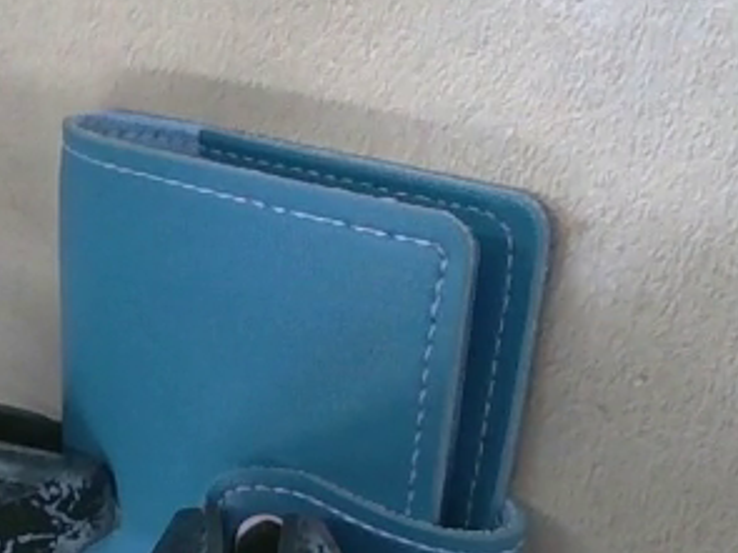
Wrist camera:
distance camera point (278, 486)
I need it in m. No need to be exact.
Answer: 0.15 m
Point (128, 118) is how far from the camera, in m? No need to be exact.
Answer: 0.17 m
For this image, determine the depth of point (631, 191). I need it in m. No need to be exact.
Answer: 0.14 m
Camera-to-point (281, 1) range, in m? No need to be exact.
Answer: 0.16 m
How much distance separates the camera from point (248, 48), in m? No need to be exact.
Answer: 0.16 m
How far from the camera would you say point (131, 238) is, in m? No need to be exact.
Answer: 0.16 m
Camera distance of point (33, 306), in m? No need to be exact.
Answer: 0.20 m
